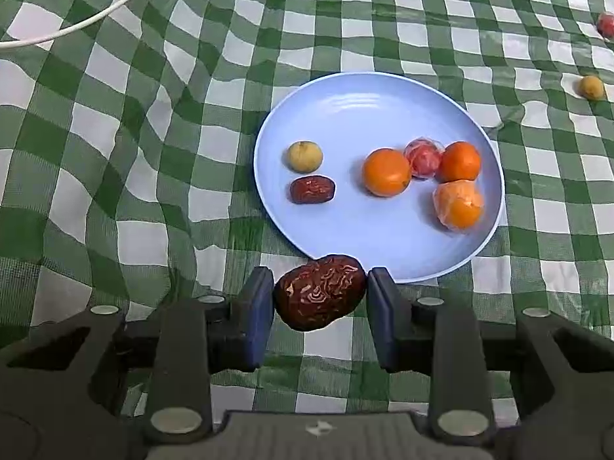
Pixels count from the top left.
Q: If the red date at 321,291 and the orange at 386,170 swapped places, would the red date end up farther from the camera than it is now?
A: Yes
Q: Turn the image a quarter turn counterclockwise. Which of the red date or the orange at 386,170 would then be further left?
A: The orange
